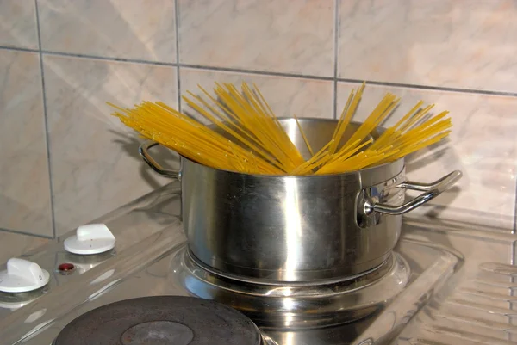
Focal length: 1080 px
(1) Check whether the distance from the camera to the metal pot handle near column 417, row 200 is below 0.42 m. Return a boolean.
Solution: False
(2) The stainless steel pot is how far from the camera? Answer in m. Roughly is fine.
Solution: 0.96 m, roughly.
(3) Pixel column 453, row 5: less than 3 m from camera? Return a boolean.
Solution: True
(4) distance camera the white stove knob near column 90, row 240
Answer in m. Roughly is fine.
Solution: Around 1.10 m.
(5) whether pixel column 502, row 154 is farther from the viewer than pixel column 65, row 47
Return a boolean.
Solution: False
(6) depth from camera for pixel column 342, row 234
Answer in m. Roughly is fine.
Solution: About 0.98 m from the camera.
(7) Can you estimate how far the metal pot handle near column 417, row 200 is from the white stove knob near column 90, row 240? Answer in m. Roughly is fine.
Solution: About 0.34 m, straight-line.
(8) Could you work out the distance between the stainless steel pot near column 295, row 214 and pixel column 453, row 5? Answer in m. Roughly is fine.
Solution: Somewhere around 0.33 m.
